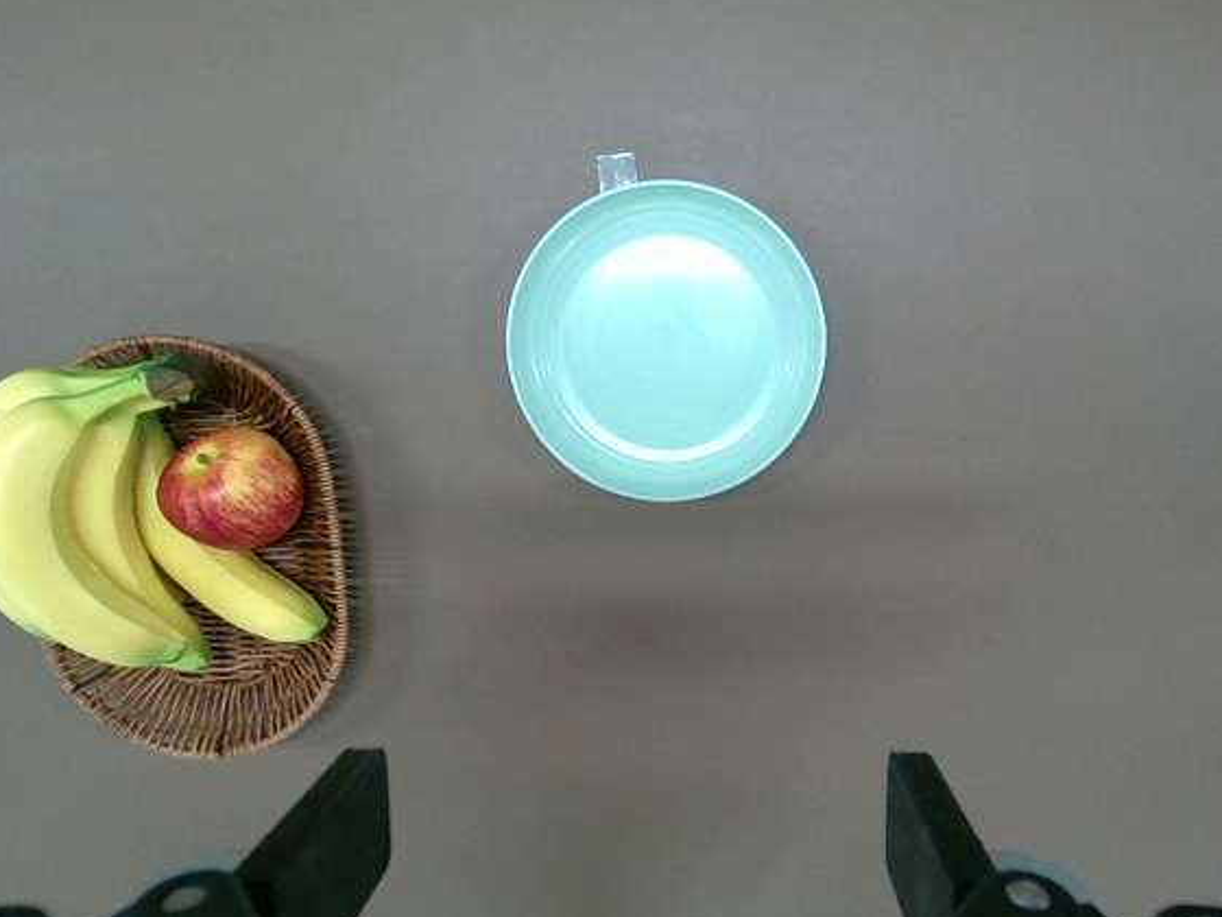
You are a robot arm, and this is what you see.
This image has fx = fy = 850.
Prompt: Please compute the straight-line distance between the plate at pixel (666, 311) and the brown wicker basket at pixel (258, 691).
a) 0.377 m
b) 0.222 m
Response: a)

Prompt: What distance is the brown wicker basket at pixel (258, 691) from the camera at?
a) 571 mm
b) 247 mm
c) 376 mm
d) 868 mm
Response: a)

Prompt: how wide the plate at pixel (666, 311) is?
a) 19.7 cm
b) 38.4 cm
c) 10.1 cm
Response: a)

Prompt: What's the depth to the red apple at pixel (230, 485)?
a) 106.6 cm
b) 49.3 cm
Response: b)

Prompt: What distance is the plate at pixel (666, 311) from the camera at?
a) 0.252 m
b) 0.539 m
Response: b)

